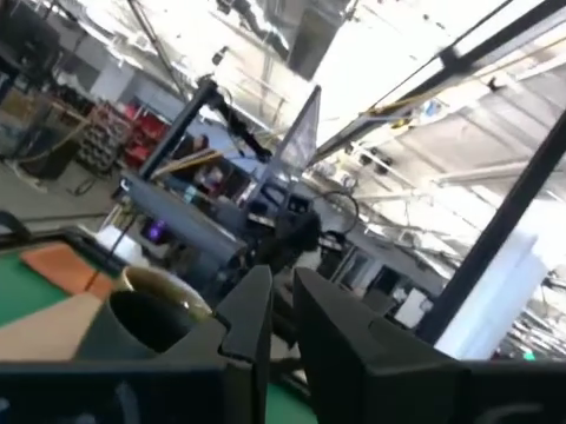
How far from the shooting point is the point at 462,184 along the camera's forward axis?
12.076 feet

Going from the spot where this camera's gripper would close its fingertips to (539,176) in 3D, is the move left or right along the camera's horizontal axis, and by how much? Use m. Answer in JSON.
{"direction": "right", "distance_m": 0.772}

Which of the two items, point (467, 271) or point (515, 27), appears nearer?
point (467, 271)

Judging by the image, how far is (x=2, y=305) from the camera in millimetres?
357

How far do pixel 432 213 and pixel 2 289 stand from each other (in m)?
3.972

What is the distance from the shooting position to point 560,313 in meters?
3.699

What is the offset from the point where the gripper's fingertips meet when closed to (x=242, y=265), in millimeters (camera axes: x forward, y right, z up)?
(669, -85, -90)

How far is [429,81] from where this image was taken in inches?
116.55

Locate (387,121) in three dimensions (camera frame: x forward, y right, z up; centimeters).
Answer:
(348.2, 91.5, 79.9)

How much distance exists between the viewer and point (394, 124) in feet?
11.374

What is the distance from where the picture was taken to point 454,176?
12.353 ft

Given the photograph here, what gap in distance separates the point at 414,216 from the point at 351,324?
411.4 cm

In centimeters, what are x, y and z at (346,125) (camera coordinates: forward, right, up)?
(377.3, 60.1, 83.8)

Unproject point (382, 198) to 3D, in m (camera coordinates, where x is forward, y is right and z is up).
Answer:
(4.042, 1.015, 0.139)

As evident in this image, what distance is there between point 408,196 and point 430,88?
49.70 inches

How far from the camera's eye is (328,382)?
0.074 m

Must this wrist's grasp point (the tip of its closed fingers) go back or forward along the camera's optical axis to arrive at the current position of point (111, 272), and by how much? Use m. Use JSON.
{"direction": "forward", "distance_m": 0.461}

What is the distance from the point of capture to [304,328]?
0.088m

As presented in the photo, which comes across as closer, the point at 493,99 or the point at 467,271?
the point at 467,271

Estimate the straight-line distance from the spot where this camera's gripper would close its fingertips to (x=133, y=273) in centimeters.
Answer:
26.3

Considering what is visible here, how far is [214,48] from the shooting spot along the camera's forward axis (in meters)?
3.527

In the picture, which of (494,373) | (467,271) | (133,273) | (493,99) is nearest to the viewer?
(494,373)

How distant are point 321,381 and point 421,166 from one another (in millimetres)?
4043

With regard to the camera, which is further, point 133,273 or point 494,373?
point 133,273

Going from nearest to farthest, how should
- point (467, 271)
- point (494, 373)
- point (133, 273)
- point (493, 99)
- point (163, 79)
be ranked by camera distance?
point (494, 373) → point (133, 273) → point (467, 271) → point (493, 99) → point (163, 79)

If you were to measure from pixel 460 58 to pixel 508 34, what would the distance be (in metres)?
0.354

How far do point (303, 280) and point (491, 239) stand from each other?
112.8 centimetres
